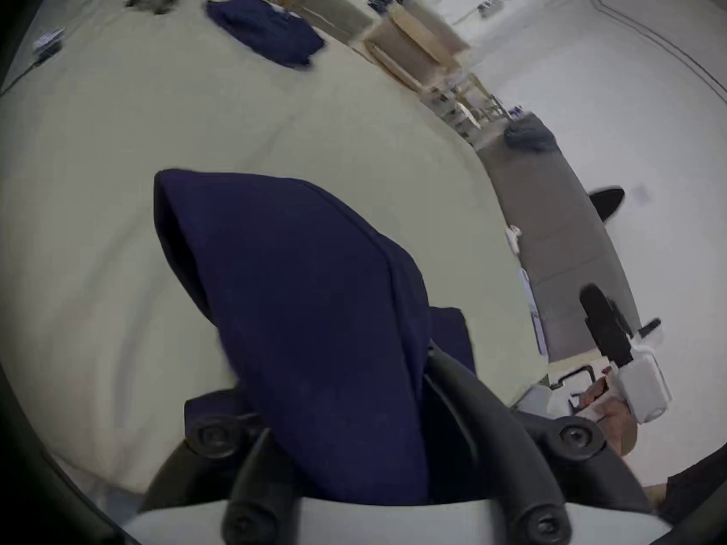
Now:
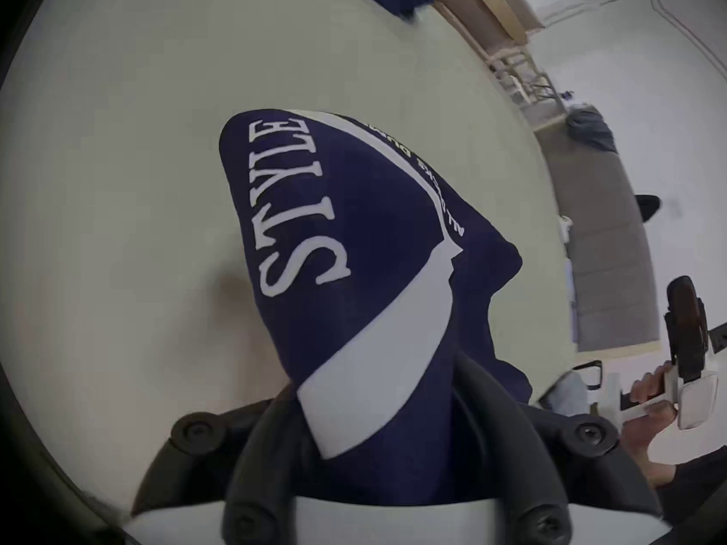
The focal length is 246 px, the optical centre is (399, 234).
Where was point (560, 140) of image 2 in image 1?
[501, 153]
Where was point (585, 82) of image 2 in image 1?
[533, 96]
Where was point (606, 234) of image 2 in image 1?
[559, 236]
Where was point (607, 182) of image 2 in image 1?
[552, 182]
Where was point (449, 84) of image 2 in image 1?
[336, 109]
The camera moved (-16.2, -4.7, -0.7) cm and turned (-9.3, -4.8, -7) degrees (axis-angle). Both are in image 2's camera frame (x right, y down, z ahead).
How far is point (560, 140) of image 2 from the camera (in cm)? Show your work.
Match in image 1: (501, 153)
Lens distortion: too large to triangulate
Estimated depth: about 104.3 cm
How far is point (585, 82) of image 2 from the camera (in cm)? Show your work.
Match in image 1: (533, 96)
Lens distortion: too large to triangulate
Estimated depth: about 208.3 cm
